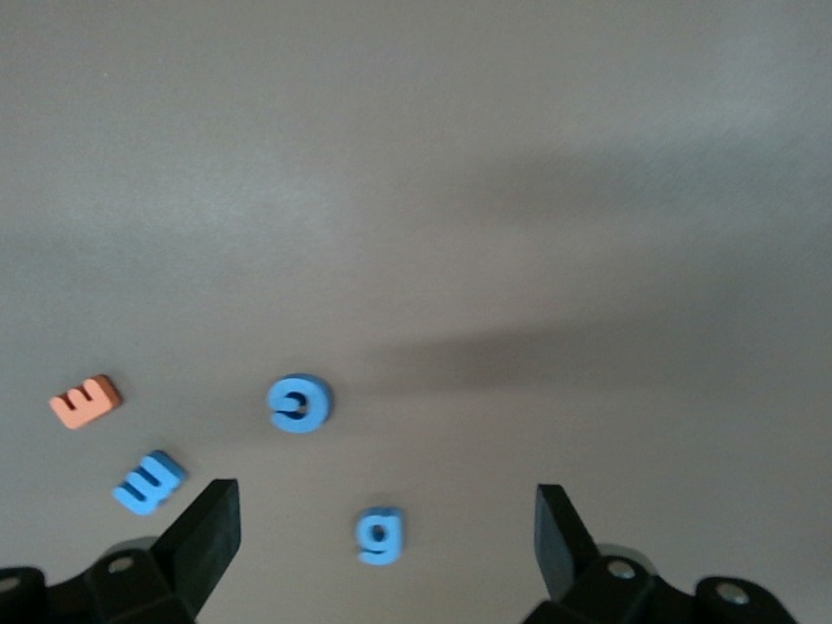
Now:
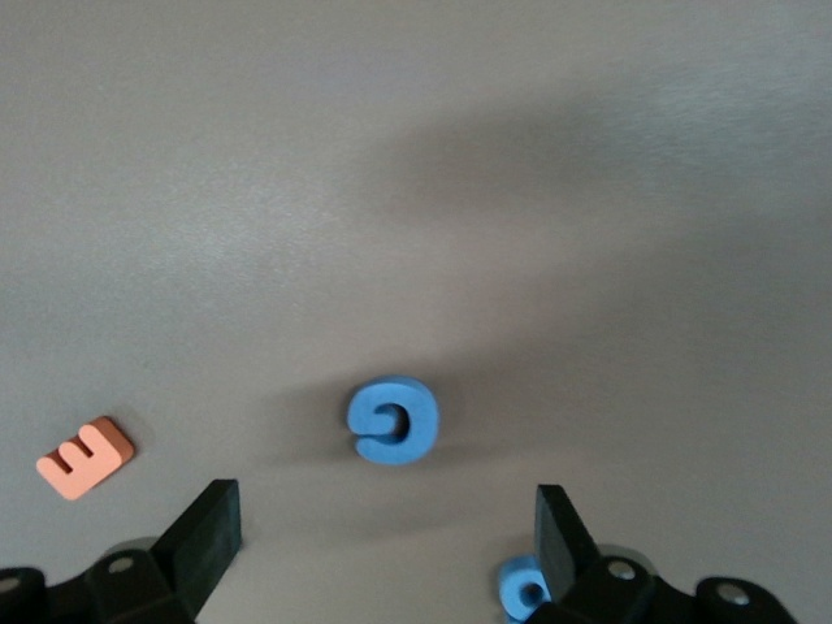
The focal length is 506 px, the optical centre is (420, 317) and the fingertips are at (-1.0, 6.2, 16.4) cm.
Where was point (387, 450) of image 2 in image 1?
[291, 422]
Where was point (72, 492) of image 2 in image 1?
[73, 423]
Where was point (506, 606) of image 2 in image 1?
[358, 540]
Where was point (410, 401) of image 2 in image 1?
[311, 392]
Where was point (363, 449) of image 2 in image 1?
[275, 419]
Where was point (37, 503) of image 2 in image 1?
[46, 427]
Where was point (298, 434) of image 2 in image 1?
[235, 403]
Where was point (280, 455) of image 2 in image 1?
[222, 416]
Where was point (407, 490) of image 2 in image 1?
[303, 451]
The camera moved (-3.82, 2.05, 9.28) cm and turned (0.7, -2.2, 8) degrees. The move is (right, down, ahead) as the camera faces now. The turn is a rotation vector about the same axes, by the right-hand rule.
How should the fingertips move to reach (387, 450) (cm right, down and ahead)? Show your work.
Same point in image 1: (291, 422)
Lens distortion: small
Without the rotation = (291, 422) rotated by (-0.7, 2.2, -8) degrees = (327, 443)
Disparity in x = 327 - 387 = -60 px
Pixels from centre = 327 - 420 = -93 px
Depth = (focal length * move right - pixels from centre * move ahead) / disparity = (506 * (-3.82) - (-93) * 9.28) / (-60) = (-1932.92 - (-863.04)) / (-60) = -1069.88 / (-60) = 17.8 cm
Right of the camera = (x - centre x) * depth / focal length = (387 - 420) * 17.8 / 506 = -1.2 cm
Down from the camera = (y - centre y) * depth / focal length = (450 - 317) * 17.8 / 506 = 4.7 cm
From the fingertips = (right, down, depth) - fingertips = (-1.2, 4.7, 17.8) - (-1.0, 6.2, 16.4) = (-0.2, -1.5, 1.4) cm
Is that point where the fingertips would close? no
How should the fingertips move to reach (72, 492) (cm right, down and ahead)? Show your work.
Same point in image 1: (73, 423)
Lens distortion: small
Without the rotation = (73, 423) rotated by (-0.7, 2.2, -8) degrees = (118, 472)
Disparity in x = 118 - 72 = 46 px
Pixels from centre = 118 - 420 = -302 px
Depth = (focal length * move right - pixels from centre * move ahead) / disparity = (506 * (-3.82) - (-302) * 9.28) / 46 = (-1932.92 - (-2802.56)) / 46 = 869.64 / 46 = 18.9 cm
Right of the camera ~ -13.2 cm
Down from the camera ~ 6.6 cm
From the fingertips = (right, down, depth) - fingertips = (-13.2, 6.6, 18.9) - (-1.0, 6.2, 16.4) = (-12.2, 0.4, 2.5) cm
Is that point where the fingertips would close? no
